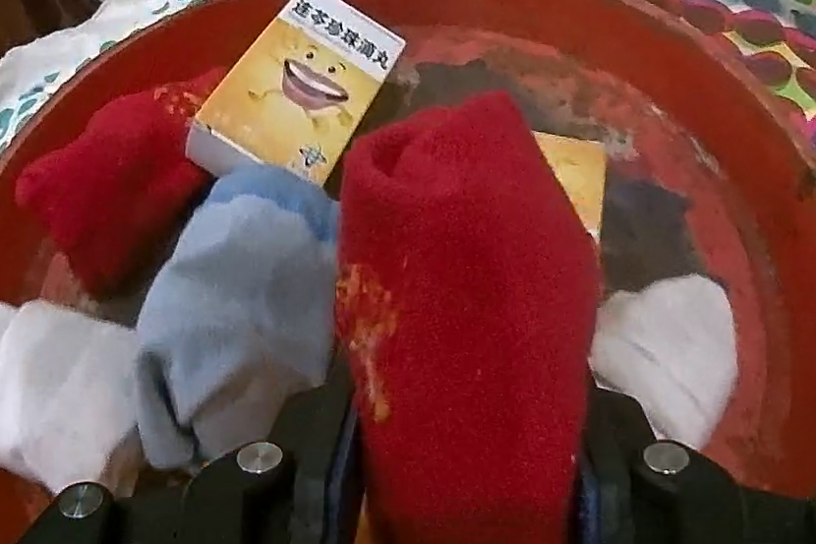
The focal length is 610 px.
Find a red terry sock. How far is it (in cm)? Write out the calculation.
Pixel: (469, 265)
Edge pixels: (359, 407), (587, 375)
Apparent span = √((587 - 359)² + (407 - 375)²) = 230 px
Real span ≈ 3.3 cm
Distance = focal length · real span / apparent span = 610 · 3.3 / 230 = 8.8 cm
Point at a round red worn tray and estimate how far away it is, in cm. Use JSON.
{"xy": [720, 189], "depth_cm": 22.1}
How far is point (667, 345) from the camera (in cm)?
15.0
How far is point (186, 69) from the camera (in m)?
0.263
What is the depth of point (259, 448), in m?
0.078
